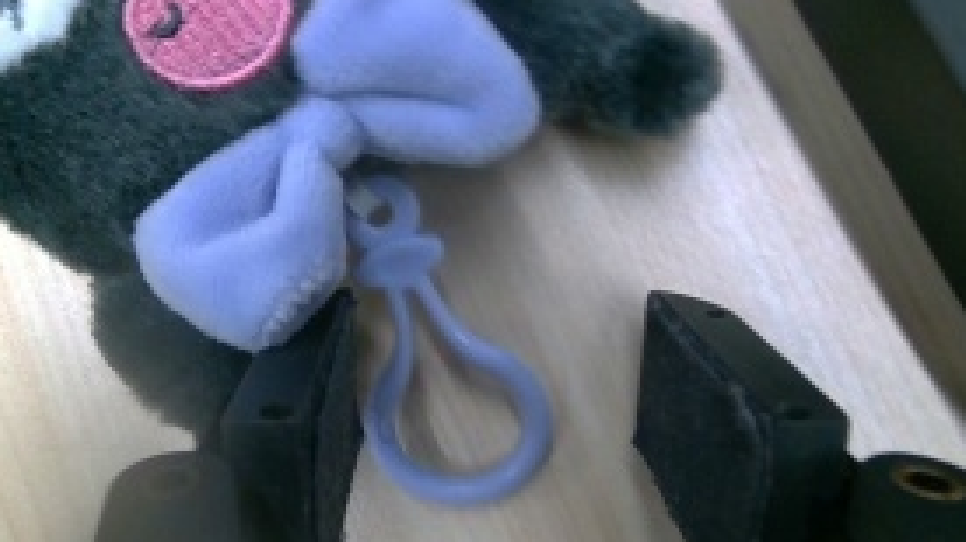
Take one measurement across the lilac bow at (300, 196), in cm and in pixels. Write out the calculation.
Actual span ≈ 4.8 cm
Endpoints: (192, 321), (471, 3)
Span in the image = sqrt((471 - 192)^2 + (321 - 3)^2) = 423 px
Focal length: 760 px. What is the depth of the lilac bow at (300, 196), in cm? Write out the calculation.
Depth = focal length * actual span / span in the image = 760 * 4.8 / 423 = 8.6 cm
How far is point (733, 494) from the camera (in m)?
0.073
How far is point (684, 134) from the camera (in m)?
0.115
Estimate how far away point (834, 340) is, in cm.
11.0
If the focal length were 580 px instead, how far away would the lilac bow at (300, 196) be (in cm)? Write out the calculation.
Depth = focal length * actual span / span in the image = 580 * 4.8 / 423 = 6.6 cm
